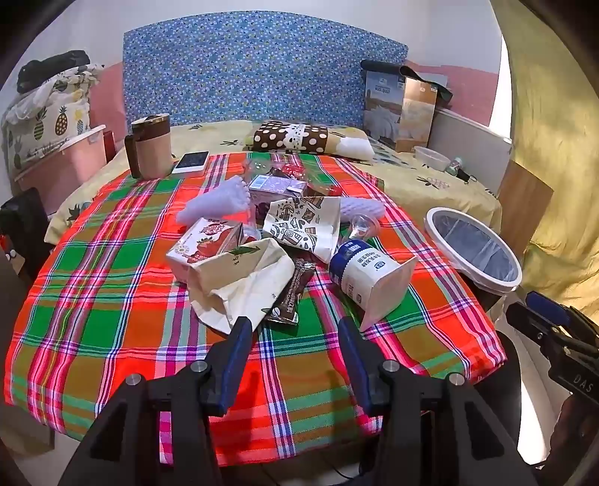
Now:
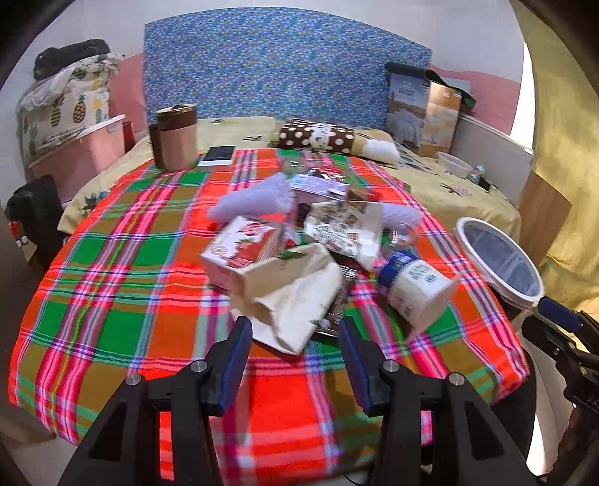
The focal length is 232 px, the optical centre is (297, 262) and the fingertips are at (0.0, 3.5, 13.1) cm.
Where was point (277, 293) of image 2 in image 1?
[232, 286]
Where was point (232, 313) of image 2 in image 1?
[192, 304]
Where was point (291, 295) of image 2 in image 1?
[245, 286]
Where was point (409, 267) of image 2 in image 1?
[358, 255]
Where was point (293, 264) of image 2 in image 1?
[246, 258]
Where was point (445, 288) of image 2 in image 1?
[395, 273]
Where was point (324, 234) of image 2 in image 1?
[281, 230]
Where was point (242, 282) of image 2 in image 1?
[197, 276]
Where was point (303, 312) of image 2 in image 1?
[255, 302]
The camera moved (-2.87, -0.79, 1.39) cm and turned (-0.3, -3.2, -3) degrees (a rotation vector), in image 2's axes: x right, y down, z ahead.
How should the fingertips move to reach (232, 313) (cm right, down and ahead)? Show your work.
Match in image 1: (192, 304)
Lens distortion: too large to triangulate
Estimated depth: about 15.9 cm
Right of the camera: about -4.7 cm
Down from the camera: about 3.7 cm
From the fingertips = (right, down, depth) - fingertips = (-4.7, 3.7, 15.9) - (0.0, 3.5, 13.1) = (-4.7, 0.2, 2.8) cm
Between the fingers? no
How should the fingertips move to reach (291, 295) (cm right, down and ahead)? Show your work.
Match in image 1: (245, 286)
Lens distortion: small
Without the rotation = (245, 286) rotated by (0.3, 3.2, 3) degrees = (257, 282)
Parallax in x = 257 - 291 = -34 px
Pixels from centre = 257 - 297 = -40 px
Depth = (focal length * move right - pixels from centre * move ahead) / parallax = (232 * (-2.87) - (-40) * 1.39) / (-34) = (-665.84 - (-55.6)) / (-34) = -610.24 / (-34) = 17.9 cm
Right of the camera = (x - centre x) * depth / focal length = (291 - 297) * 17.9 / 232 = -0.5 cm
Down from the camera = (y - centre y) * depth / focal length = (295 - 262) * 17.9 / 232 = 2.5 cm
From the fingertips = (right, down, depth) - fingertips = (-0.5, 2.5, 17.9) - (0.0, 3.5, 13.1) = (-0.5, -1.0, 4.8) cm
Between the fingers? no
